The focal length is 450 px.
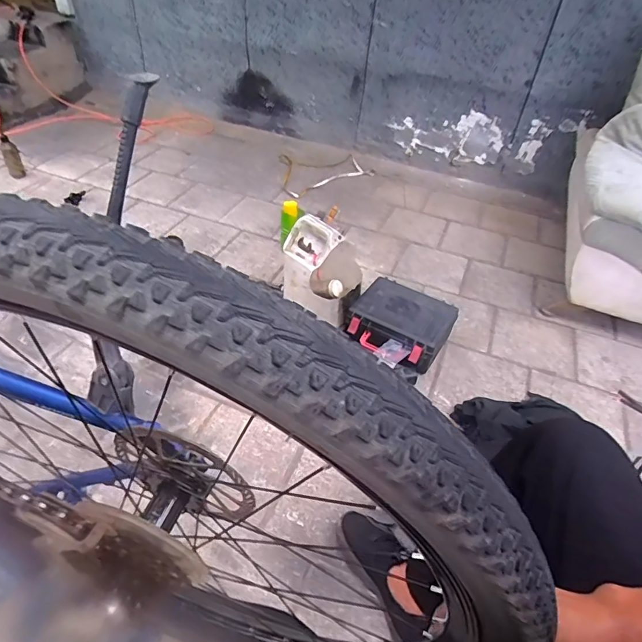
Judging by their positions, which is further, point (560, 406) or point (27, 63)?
point (27, 63)

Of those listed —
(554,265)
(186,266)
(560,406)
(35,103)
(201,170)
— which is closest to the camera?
(186,266)

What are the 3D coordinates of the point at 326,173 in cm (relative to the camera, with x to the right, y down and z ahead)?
(2.7, -70.7, 211.3)

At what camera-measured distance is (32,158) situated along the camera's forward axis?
192.6 centimetres

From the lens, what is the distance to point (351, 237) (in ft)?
5.738

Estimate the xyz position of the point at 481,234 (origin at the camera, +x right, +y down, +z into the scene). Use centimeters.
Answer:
(66.9, -36.2, 185.9)

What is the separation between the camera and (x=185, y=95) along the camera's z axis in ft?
7.439

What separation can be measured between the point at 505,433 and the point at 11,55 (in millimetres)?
2636

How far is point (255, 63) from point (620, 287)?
1.808 m

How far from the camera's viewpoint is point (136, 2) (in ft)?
6.671

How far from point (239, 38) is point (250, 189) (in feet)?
2.396

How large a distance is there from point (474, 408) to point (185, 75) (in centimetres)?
211.2

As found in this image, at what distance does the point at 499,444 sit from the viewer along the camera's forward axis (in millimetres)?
1023

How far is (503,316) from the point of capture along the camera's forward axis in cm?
149.2

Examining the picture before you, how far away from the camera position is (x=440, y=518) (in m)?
0.209

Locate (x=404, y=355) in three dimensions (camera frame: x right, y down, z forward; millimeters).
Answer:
(228, 93, 1229)

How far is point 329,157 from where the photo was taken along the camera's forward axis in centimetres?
215.6

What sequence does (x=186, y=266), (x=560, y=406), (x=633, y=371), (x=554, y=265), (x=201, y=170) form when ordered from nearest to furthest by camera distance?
(x=186, y=266)
(x=560, y=406)
(x=633, y=371)
(x=554, y=265)
(x=201, y=170)

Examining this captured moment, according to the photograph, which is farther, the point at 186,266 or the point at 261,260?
the point at 261,260

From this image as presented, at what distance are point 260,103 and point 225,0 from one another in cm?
44.9

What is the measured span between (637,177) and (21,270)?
1.505 meters

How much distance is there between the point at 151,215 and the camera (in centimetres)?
174.4

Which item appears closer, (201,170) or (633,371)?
(633,371)
